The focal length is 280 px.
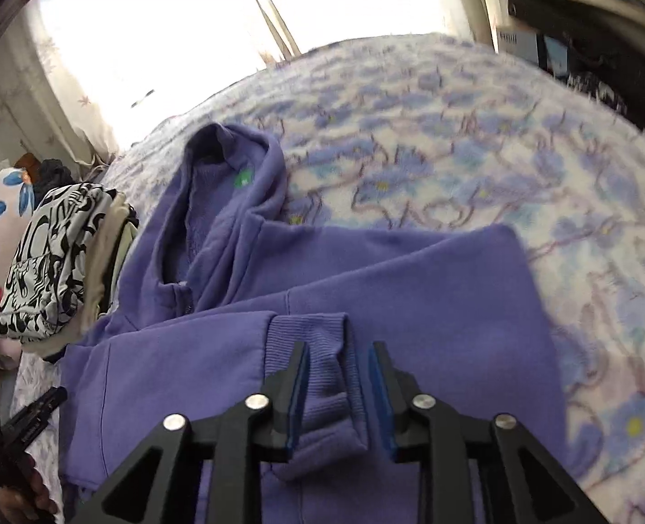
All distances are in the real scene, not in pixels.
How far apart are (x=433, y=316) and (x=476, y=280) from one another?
3.5 cm

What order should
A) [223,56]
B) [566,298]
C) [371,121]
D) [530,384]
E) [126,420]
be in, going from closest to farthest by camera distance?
1. [530,384]
2. [566,298]
3. [126,420]
4. [371,121]
5. [223,56]

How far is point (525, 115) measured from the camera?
0.244 metres

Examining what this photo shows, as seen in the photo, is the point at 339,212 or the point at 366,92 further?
the point at 366,92

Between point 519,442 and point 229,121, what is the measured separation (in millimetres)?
629

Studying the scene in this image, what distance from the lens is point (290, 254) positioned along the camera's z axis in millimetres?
221

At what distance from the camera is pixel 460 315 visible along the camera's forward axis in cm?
14.0

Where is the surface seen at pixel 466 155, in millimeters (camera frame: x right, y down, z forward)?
(147, -112, 243)

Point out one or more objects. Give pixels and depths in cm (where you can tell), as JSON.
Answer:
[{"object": "hoodie", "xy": [383, 273], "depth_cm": 17.8}, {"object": "ribbed cuff", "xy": [319, 354]}]

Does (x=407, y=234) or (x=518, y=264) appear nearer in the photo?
(x=518, y=264)

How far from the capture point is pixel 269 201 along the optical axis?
25.9 centimetres

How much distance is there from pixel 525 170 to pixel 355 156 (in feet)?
0.608

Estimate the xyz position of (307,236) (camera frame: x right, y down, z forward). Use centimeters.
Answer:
(-1.3, -2.1, 22.8)

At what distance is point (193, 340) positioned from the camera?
0.182 m

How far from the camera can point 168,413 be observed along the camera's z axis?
0.510 feet

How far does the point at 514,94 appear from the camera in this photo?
270 millimetres

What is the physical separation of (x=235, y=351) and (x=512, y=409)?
0.528 ft

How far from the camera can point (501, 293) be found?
0.134m
